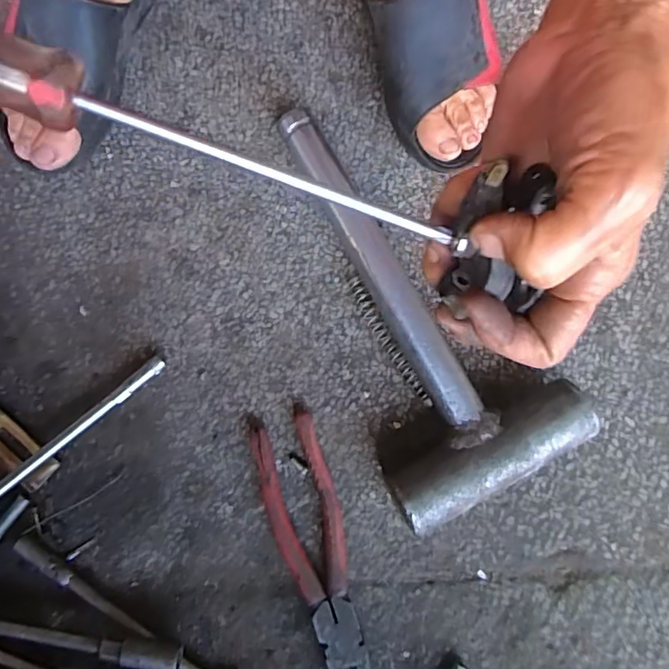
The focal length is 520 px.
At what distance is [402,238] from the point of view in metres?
0.414

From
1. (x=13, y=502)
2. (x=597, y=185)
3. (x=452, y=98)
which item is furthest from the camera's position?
(x=452, y=98)

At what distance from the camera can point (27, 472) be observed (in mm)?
352

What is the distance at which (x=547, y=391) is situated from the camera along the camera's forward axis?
36.3cm

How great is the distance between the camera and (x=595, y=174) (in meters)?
0.156

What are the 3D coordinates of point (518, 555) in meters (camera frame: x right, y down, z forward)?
(0.128, 0.154, 0.376)

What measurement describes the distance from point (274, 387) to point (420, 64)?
0.861 ft

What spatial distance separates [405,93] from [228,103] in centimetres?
14.7

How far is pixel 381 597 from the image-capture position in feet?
1.202

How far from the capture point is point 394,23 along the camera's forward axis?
1.202 ft

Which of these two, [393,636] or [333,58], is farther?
[333,58]

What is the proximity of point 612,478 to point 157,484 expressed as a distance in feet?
1.077

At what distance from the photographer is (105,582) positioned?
1.166 feet

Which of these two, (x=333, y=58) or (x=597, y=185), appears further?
(x=333, y=58)

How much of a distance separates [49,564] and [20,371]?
0.137 metres

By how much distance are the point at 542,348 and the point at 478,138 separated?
256mm

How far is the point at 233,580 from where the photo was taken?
0.363m

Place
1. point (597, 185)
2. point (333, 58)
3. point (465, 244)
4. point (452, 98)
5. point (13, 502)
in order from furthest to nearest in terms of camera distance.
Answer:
point (333, 58), point (452, 98), point (13, 502), point (465, 244), point (597, 185)

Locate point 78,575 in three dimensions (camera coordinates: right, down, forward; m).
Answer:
(-0.175, 0.164, 0.354)

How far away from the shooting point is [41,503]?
1.192 ft

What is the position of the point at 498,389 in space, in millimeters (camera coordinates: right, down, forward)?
(124, 41, 398)

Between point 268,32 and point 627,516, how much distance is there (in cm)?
47.5

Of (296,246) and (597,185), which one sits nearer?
(597,185)
